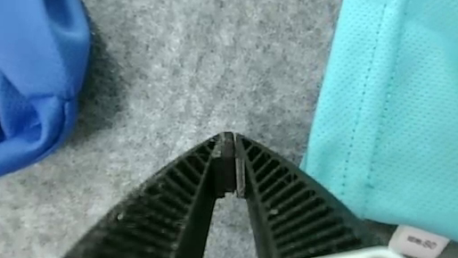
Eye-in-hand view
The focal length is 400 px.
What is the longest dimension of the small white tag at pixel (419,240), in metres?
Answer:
0.016 m
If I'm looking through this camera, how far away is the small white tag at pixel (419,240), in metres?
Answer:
0.126 m
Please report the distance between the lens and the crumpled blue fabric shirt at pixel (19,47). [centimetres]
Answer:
11.5 cm
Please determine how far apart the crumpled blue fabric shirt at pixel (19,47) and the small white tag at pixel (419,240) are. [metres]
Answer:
0.132 m
